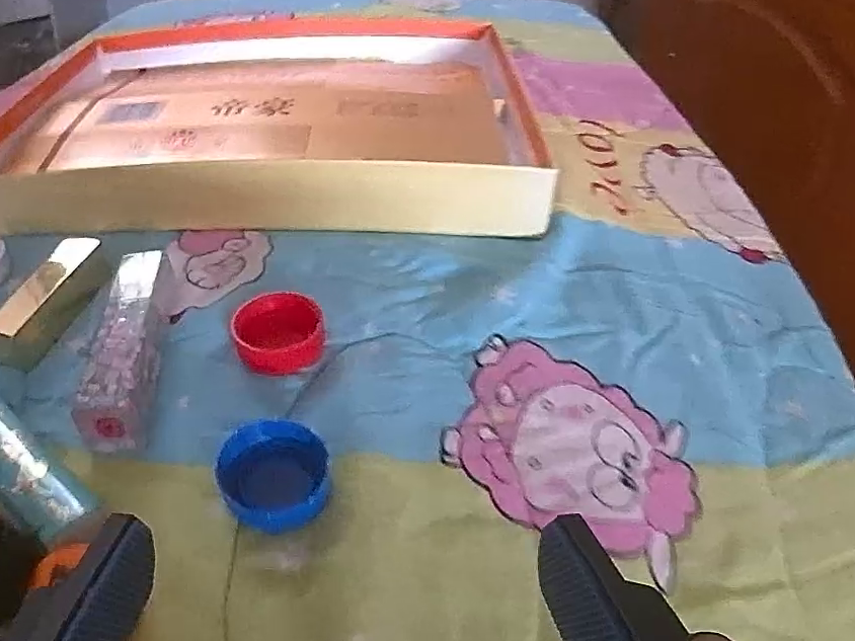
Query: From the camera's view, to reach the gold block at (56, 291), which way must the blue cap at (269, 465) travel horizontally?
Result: left
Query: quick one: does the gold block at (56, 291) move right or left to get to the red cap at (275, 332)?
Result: right
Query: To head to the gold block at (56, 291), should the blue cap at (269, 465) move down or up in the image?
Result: up
